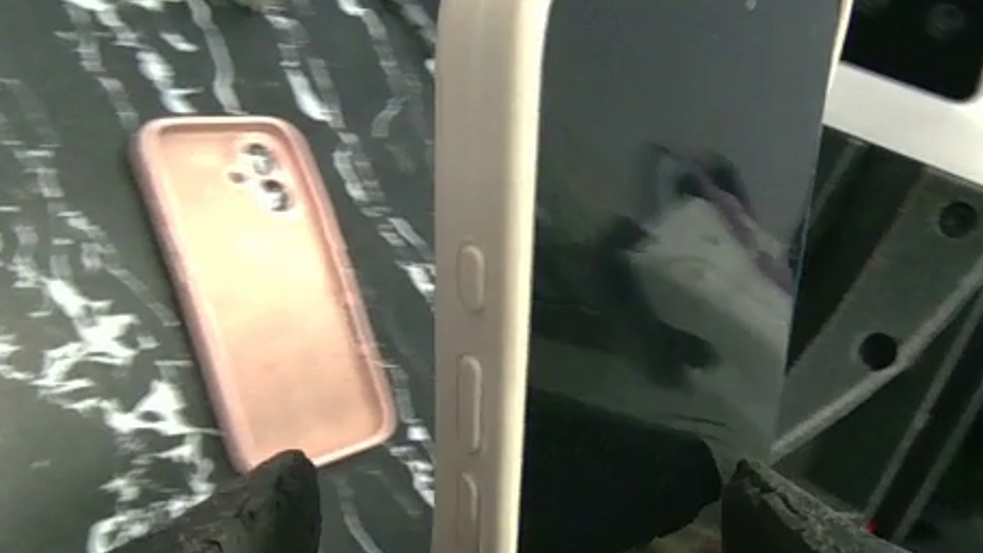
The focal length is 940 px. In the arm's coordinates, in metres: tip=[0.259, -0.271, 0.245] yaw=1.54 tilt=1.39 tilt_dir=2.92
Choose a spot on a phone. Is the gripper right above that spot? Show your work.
Phone: at (672, 204)
Spot straight below the gripper: (517, 474)
Gap right in the picture ≈ -0.020 m, ignoring height (the point only appears right of the landing spot because of the viewpoint)
Gap up in the picture ≈ 0.019 m
Picture right, in the arm's axes = (cos(yaw), sin(yaw)) = (cos(1.54), sin(1.54)) = (0.031, 1.000)
Picture up, in the arm's axes = (-sin(yaw), cos(yaw)) = (-1.000, 0.031)
Move = gap right × picture right + gap up × picture up = -0.020 × (0.031, 1.000) + 0.019 × (-1.000, 0.031) = (-0.020, -0.019) m
Goal = tip + move = (0.259, -0.271) + (-0.020, -0.019) = (0.239, -0.290) m
Length of the move = √((-0.020)² + (-0.019)²) = 0.028 m
Lined up (within 0.02 m)? 0.028 ≥ 0.02, so no
